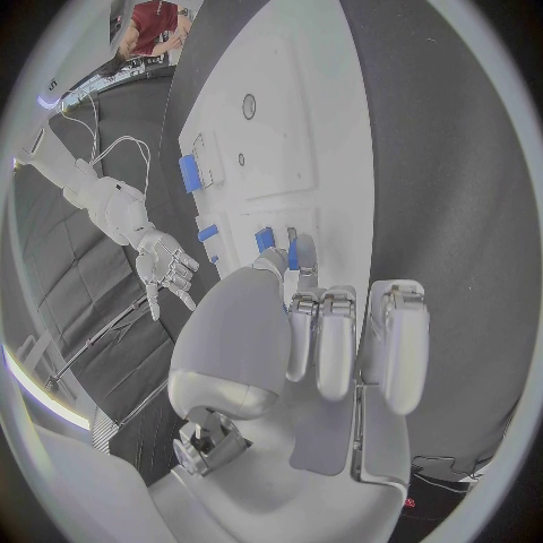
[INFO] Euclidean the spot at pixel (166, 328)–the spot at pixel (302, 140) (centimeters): 138.6
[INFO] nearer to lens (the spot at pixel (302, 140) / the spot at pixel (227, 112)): spot at pixel (302, 140)
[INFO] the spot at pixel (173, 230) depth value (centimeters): 91.7
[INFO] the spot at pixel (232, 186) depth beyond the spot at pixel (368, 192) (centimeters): 11.1
